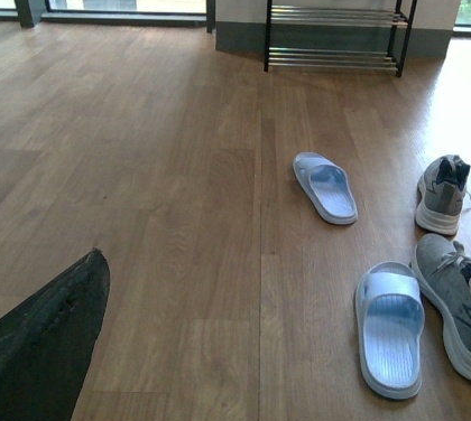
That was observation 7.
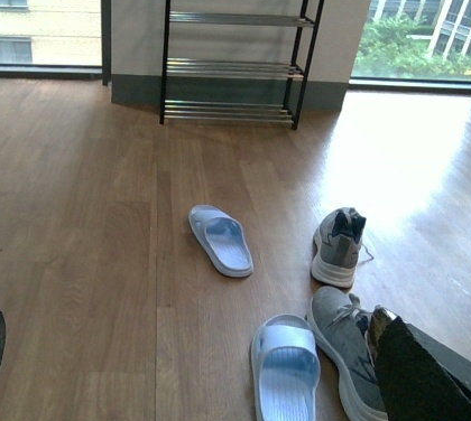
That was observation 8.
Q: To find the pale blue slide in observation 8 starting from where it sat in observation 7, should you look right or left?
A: left
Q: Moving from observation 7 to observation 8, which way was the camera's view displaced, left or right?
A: right
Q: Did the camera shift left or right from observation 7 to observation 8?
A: right
